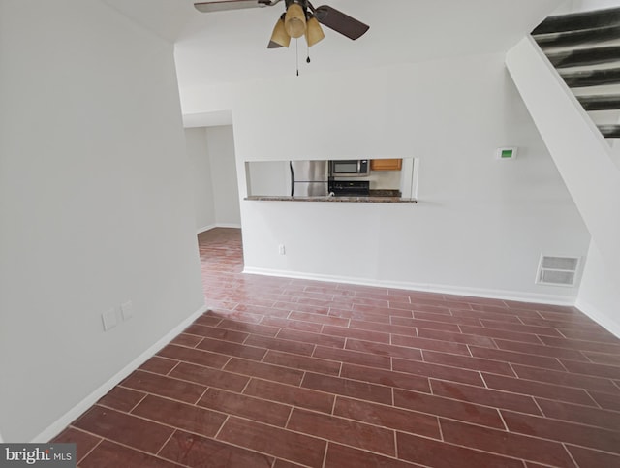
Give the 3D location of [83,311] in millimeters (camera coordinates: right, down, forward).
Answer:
(-1322, 453, 1556)

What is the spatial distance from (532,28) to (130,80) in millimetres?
2896

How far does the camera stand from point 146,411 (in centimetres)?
158

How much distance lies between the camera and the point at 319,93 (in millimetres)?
2857

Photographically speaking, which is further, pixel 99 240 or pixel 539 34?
pixel 539 34

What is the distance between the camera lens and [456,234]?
112 inches

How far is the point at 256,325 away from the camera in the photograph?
2428mm

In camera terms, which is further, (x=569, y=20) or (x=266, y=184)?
(x=266, y=184)

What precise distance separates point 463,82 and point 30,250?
3.41 m

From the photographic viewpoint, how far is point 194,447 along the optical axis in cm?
138

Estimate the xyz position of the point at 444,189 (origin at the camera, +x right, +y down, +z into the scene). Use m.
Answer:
(1.40, -0.46, 2.78)

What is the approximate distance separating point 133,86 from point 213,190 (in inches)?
177

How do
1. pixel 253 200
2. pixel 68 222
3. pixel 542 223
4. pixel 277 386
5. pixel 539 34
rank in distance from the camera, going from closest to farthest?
pixel 68 222 < pixel 277 386 < pixel 539 34 < pixel 542 223 < pixel 253 200

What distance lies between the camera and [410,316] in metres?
2.54

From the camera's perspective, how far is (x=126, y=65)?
5.62 ft

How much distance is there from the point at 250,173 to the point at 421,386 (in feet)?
9.32

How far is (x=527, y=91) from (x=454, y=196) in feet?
3.33

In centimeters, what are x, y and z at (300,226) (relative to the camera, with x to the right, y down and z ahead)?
(-11, -10, 331)

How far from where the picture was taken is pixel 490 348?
208 centimetres

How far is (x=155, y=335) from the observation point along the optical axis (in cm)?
209

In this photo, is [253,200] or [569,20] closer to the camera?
[569,20]

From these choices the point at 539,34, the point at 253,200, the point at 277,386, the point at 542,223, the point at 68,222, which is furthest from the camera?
the point at 253,200

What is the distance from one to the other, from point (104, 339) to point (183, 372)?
55cm
